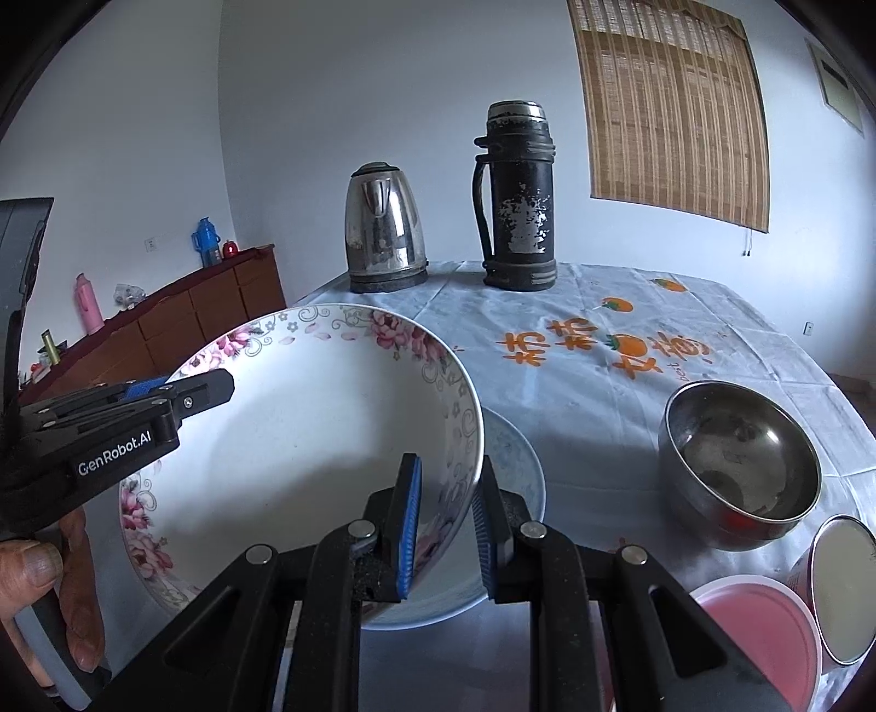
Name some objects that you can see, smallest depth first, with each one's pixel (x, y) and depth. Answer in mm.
- black thermos: [518, 142], 416 mm
- stainless steel electric kettle: [385, 250], 582 mm
- blue thermos jug: [206, 240], 1851 mm

